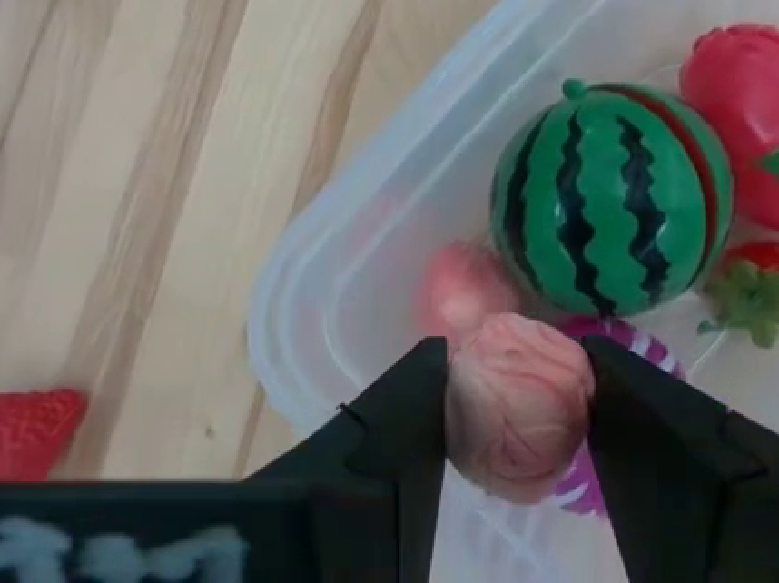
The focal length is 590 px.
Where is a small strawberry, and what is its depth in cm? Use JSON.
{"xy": [758, 289], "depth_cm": 17.1}
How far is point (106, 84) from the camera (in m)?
0.21
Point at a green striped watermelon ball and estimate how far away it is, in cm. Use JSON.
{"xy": [612, 177], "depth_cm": 13.4}
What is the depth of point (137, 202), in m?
0.20
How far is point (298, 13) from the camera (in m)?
0.21
